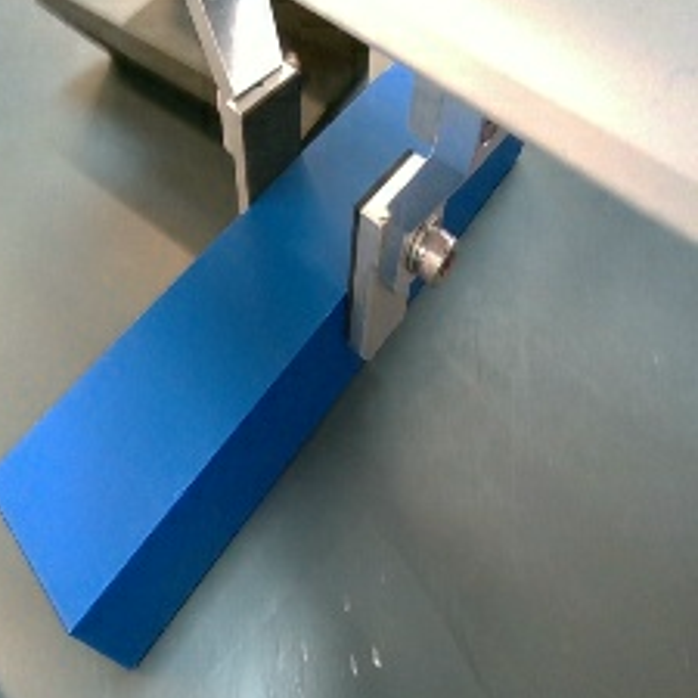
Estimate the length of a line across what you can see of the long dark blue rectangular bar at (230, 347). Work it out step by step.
Actual span ≈ 5.3 cm
Endpoints: (162, 295), (320, 415)
Span in the image = √((320 − 162)² + (415 − 295)²) = 198 px
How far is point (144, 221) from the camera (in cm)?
19.6
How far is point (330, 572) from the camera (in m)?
0.134
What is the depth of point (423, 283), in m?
0.174
